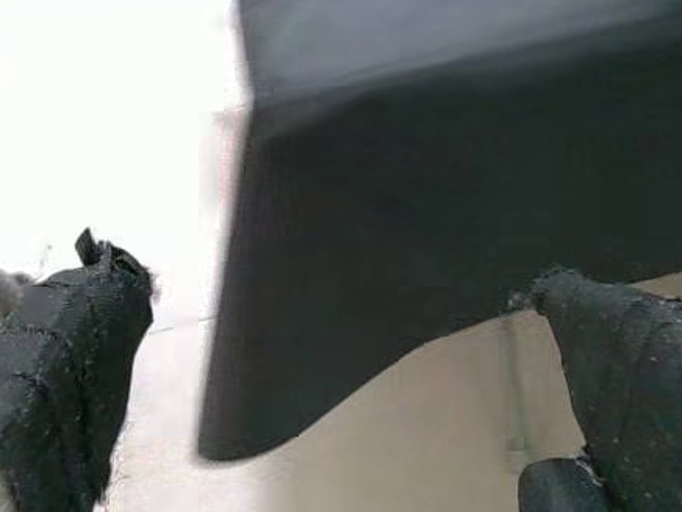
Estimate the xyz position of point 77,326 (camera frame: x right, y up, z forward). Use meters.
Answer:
(-0.032, -0.008, 0.075)

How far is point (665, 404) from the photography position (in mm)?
76

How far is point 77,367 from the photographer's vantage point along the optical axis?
0.235ft

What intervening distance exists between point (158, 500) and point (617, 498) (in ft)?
2.894

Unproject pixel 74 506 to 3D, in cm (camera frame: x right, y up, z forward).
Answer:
(-3.2, -3.0, 7.5)

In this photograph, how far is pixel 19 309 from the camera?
8.0 centimetres

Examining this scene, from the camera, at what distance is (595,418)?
0.091 m

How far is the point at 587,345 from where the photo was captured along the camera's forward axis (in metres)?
0.094

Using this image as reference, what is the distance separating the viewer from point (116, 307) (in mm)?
85

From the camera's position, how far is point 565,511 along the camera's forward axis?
0.090m

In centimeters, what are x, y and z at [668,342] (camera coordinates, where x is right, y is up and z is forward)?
(3.9, -1.0, 7.8)

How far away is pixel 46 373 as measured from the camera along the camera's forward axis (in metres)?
0.068

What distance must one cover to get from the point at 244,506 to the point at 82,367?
83.5 centimetres

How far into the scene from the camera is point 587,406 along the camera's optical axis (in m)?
0.093
